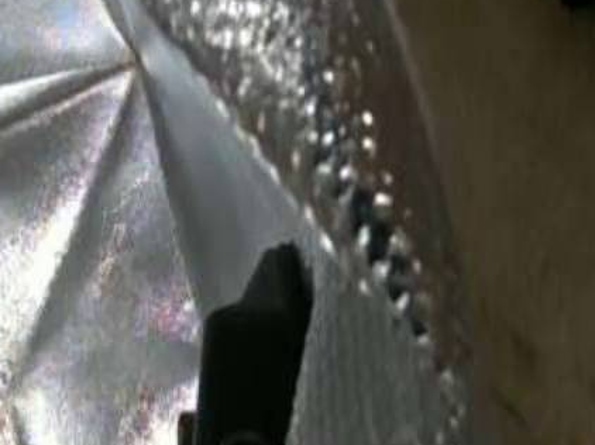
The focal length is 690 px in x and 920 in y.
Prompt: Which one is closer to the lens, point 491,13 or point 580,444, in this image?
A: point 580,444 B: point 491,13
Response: A

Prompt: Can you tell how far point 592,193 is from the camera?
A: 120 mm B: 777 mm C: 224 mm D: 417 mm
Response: B

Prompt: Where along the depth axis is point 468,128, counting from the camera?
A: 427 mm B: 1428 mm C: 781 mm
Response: C

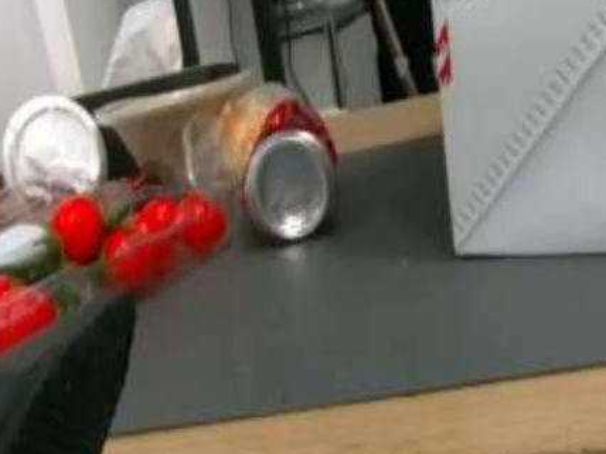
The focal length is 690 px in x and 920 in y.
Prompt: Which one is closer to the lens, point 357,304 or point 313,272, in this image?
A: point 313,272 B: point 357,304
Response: B

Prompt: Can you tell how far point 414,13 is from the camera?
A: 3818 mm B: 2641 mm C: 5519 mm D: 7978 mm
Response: B

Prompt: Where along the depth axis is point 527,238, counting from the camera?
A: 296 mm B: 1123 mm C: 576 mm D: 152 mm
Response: A

